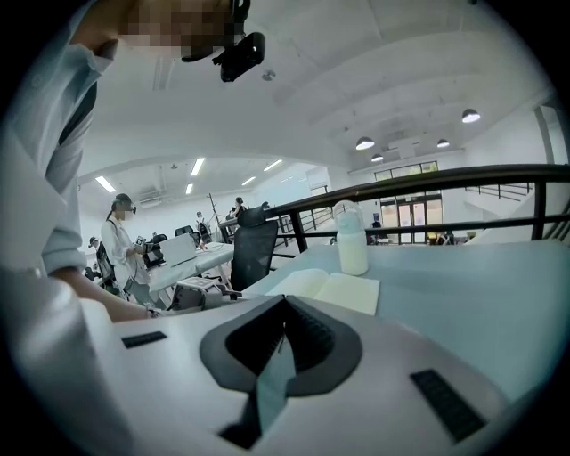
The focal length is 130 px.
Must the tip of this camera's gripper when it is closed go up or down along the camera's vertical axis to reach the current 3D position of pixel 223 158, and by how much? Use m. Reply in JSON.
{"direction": "up", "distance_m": 1.306}

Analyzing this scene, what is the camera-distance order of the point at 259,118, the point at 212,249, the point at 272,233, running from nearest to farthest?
the point at 272,233, the point at 212,249, the point at 259,118

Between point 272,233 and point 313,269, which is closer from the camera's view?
point 313,269

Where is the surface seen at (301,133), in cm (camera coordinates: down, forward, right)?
(-268.3, 326.7, 37.7)

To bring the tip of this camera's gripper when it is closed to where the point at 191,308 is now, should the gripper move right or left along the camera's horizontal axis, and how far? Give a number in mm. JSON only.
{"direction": "left", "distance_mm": 180}

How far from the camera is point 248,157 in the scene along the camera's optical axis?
234.5 cm

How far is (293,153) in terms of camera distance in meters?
3.05

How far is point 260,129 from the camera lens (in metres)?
2.35

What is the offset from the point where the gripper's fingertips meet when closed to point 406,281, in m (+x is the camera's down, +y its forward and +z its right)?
(0.081, 0.155, 0.308)

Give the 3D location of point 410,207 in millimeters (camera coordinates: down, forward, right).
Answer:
(-1068, 5107, 5894)

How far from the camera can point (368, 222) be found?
6415mm

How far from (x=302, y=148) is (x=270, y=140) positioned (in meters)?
1.10

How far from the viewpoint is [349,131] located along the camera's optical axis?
397.6 cm

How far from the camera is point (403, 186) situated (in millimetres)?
437

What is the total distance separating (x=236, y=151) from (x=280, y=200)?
3.43 meters

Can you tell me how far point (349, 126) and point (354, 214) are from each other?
17.047 ft

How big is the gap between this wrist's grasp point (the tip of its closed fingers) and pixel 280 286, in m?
0.33

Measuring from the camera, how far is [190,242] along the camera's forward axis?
44.22 inches

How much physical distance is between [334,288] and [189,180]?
5.75m

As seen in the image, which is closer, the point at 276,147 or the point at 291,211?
the point at 291,211

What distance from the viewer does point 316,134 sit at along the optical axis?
3781 mm

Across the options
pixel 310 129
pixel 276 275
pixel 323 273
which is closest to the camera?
pixel 323 273

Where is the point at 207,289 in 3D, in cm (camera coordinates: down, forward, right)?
(11.0, 21.3, -14.7)

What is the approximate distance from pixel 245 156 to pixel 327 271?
2.57 meters

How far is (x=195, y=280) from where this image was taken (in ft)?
0.77

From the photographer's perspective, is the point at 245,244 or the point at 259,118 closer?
the point at 245,244

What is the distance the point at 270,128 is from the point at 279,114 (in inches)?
25.16
